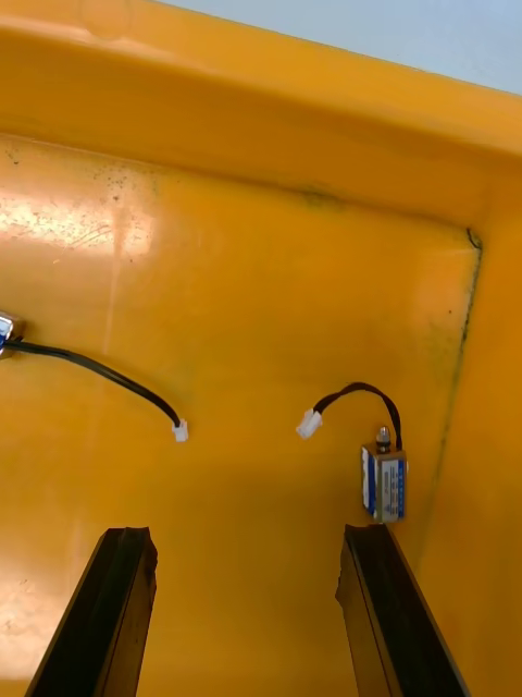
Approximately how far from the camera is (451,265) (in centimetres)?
18.8

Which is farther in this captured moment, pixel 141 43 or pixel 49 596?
pixel 49 596

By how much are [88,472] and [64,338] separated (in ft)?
0.181

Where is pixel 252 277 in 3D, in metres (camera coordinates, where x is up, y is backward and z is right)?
(0.025, -0.177, 0.001)

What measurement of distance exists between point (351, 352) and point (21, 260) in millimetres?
138

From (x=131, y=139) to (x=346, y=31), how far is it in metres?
0.103

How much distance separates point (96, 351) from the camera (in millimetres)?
170

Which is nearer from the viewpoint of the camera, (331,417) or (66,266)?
(66,266)

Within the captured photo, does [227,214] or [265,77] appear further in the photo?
[227,214]

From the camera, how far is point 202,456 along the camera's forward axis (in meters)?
0.180

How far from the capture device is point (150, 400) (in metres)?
0.160

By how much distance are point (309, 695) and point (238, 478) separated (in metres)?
0.111

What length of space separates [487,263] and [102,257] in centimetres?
16.2

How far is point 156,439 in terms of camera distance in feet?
0.579

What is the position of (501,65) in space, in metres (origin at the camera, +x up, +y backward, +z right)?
(0.119, -0.186, 0.110)

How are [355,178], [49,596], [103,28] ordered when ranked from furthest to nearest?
[49,596] > [355,178] > [103,28]

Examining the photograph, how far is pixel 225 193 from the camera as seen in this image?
0.173 metres

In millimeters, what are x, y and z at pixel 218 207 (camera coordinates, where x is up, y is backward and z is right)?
(53, -173, -13)

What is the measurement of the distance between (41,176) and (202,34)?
0.092 m

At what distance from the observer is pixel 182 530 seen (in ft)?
0.593

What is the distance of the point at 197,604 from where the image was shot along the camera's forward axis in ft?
0.605

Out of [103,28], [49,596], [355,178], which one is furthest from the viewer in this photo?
[49,596]

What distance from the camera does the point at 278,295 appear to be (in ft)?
0.586
